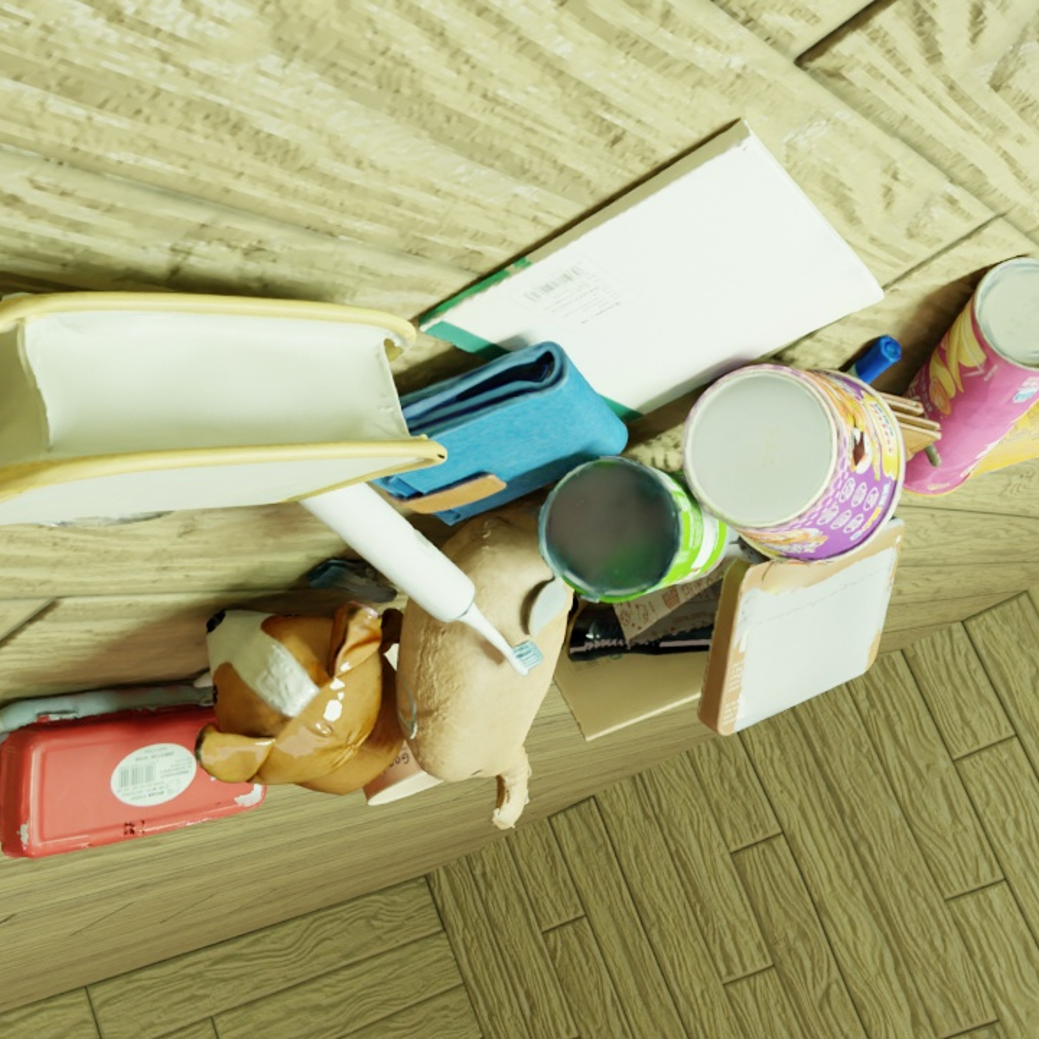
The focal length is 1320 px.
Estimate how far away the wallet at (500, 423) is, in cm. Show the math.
Edges: (375, 485), (596, 392)
Real size parallel to the image plane ≈ 11.0 cm
Size in pixels = √((596 - 375)² + (485 - 392)²) = 240 px
Distance = focal length × real size / size in pixels = 1320 × 11.0 / 240 = 60.5 cm
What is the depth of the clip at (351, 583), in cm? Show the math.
Edges: (307, 572), (398, 594)
Real size parallel to the image plane ≈ 5.4 cm
Size in pixels = √((398 - 307)² + (594 - 572)²) = 94 px
Distance = focal length × real size / size in pixels = 1320 × 5.4 / 94 = 75.8 cm
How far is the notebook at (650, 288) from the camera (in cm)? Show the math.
Edges: (434, 338), (760, 138)
Real size parallel to the image plane ≈ 16.9 cm
Size in pixels = √((760 - 434)² + (338 - 138)²) = 382 px
Distance = focal length × real size / size in pixels = 1320 × 16.9 / 382 = 58.4 cm
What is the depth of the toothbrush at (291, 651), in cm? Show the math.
Edges: (207, 654), (397, 643)
Real size parallel to the image plane ≈ 12.7 cm
Size in pixels = √((397 - 207)² + (654 - 643)²) = 190 px
Distance = focal length × real size / size in pixels = 1320 × 12.7 / 190 = 88.2 cm
